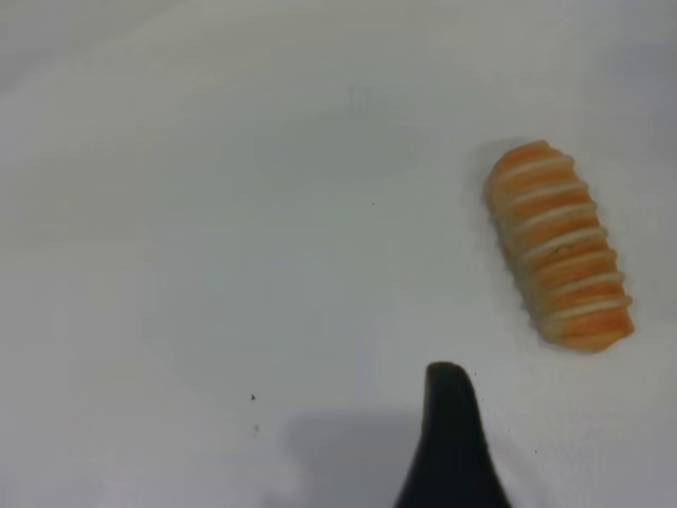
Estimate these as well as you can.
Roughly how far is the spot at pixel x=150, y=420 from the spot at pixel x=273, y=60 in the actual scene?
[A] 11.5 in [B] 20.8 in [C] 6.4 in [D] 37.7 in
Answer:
A
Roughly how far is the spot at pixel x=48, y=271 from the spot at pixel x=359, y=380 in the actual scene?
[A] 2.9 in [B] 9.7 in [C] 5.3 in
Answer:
B
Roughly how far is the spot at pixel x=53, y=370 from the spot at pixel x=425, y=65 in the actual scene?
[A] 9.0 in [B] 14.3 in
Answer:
B
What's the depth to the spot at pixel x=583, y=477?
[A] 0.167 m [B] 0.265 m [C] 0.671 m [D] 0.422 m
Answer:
D
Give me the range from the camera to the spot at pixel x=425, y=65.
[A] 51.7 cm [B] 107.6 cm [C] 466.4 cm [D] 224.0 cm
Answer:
A
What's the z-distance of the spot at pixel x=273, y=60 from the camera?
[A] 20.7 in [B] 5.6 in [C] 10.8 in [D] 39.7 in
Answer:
A
